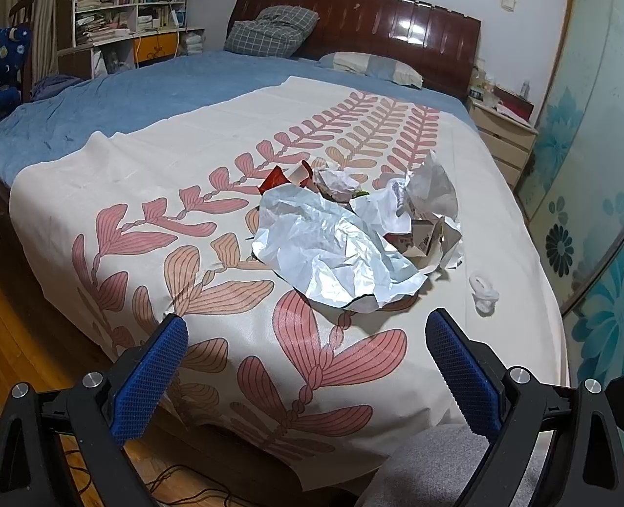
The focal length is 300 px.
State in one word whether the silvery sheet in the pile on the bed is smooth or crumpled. Crumpled
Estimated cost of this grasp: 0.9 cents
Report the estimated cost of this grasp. 0.9 cents
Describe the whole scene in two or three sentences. A bedroom is seen from behind a two-jawed gripper, with a large bed in the middle. A sheet printed with leafy branches covers much of the bed, and a pile of crumpled wrappers and paper lies on it beside a small coiled white cable. Shelves stand at the back left, and a bedside cabinet and flower-patterned panels are on the right.
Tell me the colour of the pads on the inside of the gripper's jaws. The gripper's pads are dark blue.
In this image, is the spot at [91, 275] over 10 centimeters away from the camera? Yes
